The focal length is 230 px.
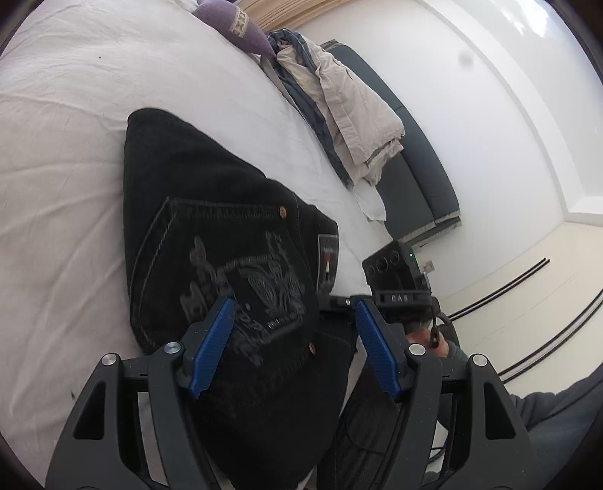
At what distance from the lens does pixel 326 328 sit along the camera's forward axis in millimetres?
199

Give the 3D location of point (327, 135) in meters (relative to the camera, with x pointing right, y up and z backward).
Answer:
(0.147, 0.497, -1.000)

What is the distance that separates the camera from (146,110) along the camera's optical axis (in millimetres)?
134

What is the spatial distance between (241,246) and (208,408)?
10.2 centimetres

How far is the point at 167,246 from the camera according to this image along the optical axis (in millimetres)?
111

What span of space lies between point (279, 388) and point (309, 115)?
1.090 m

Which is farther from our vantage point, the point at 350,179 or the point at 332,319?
the point at 350,179

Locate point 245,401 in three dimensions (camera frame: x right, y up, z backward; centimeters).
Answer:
(-2.9, -9.2, -11.3)

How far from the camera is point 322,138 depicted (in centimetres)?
101.9

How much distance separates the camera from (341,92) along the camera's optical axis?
2.900ft

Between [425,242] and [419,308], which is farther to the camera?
[425,242]

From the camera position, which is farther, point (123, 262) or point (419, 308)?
point (419, 308)

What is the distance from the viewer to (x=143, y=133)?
5.02 inches

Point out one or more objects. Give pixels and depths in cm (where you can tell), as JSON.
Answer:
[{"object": "folded black jeans", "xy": [211, 234], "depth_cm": 13.6}, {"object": "purple cushion", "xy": [234, 22]}]

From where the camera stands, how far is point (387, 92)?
1.641 meters

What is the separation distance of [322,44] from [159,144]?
2.503m

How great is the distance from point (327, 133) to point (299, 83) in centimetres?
28.1

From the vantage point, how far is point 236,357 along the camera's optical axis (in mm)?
116
